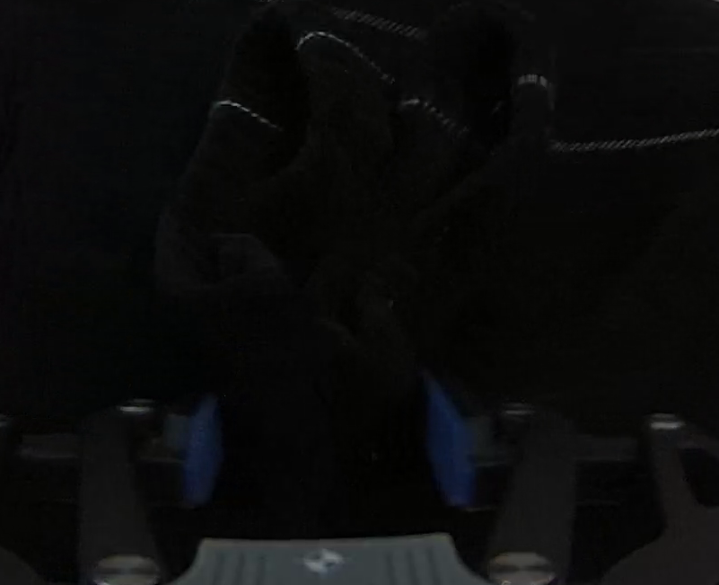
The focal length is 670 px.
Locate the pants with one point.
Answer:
(335, 172)

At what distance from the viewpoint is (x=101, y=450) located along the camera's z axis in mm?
83

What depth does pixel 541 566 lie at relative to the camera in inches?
2.41

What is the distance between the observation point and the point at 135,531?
0.217 ft

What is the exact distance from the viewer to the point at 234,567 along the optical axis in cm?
6.2
